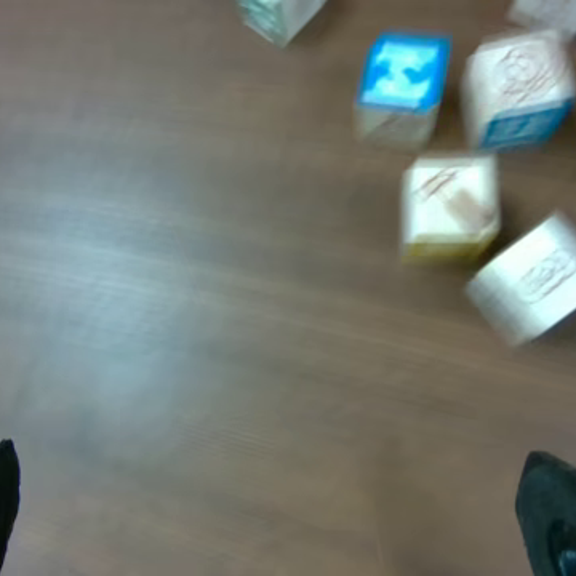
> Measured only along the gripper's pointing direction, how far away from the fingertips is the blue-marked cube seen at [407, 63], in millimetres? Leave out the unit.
155
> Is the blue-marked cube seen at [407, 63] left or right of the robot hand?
right
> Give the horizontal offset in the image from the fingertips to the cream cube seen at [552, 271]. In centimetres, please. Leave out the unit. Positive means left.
-10.0
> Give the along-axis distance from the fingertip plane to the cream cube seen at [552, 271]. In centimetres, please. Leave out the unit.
9.7
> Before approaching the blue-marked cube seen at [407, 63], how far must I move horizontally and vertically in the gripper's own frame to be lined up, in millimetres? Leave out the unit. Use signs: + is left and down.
(-55, -66)
